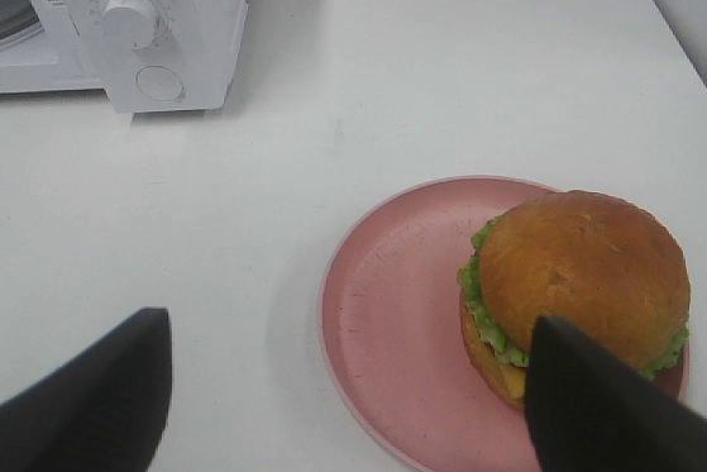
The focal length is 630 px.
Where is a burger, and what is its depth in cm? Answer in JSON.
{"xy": [582, 267], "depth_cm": 27.5}
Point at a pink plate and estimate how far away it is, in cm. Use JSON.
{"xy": [392, 305], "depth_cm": 37.9}
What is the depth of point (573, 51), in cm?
54.7
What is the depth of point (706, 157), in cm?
45.4
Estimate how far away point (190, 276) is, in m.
0.421
